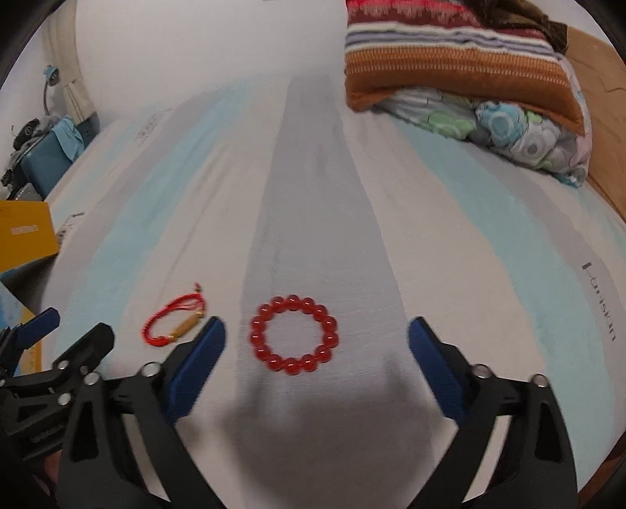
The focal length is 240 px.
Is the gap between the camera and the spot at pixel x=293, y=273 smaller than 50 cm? yep
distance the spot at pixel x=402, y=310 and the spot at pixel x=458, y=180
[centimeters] ~29.1 cm
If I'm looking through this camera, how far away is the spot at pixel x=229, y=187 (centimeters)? It's 35.1 cm away.
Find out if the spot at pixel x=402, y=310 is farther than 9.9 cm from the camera yep
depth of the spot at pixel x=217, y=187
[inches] It's about 13.9 in away.
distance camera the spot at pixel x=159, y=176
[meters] Depth: 0.401 m.
